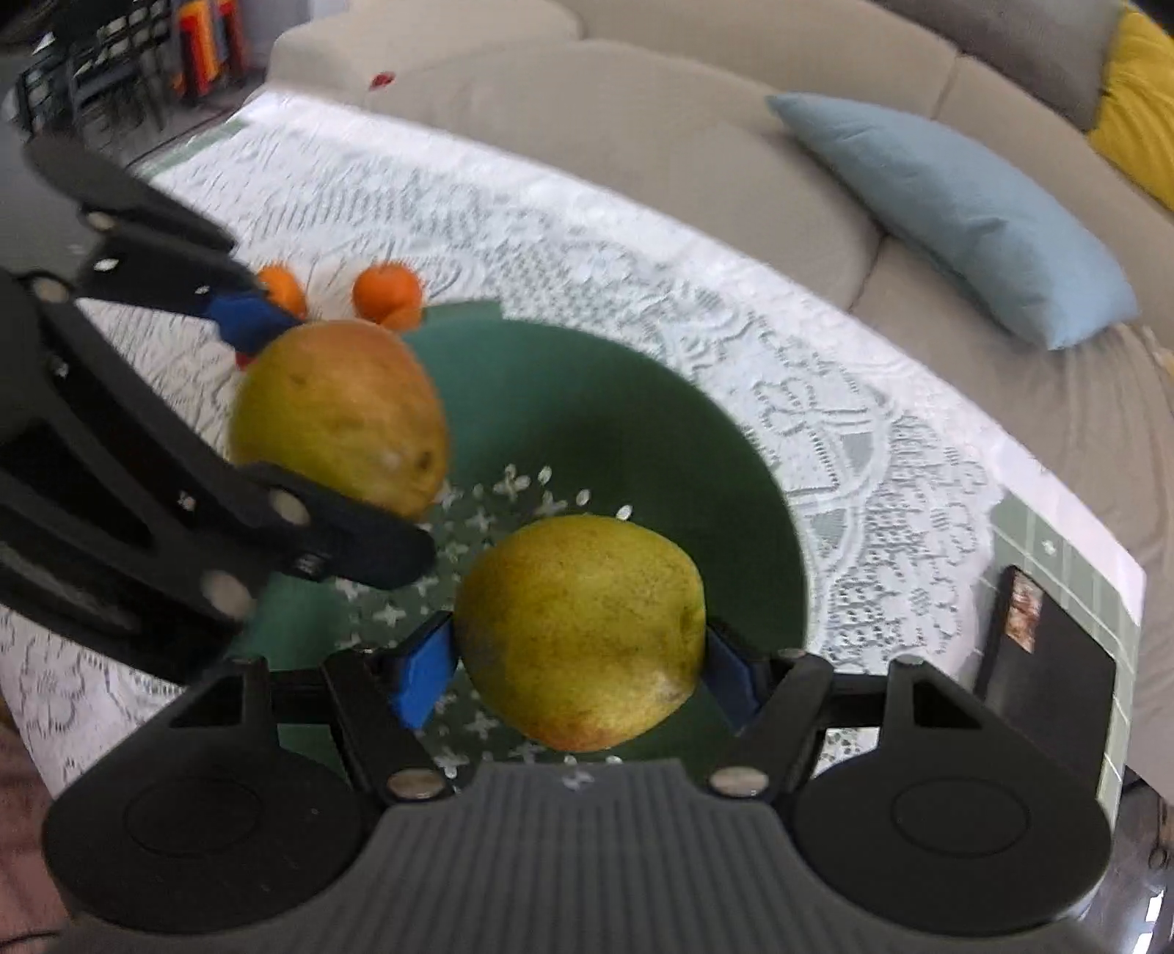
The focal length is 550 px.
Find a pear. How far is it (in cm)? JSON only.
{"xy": [580, 617], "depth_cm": 11.4}
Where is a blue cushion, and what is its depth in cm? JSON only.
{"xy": [939, 190], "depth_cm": 40.4}
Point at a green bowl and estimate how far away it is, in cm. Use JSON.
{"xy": [560, 419], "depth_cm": 23.5}
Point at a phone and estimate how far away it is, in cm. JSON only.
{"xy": [1029, 687], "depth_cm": 22.3}
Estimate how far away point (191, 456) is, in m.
0.072
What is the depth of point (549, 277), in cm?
36.0
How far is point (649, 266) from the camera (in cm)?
37.9
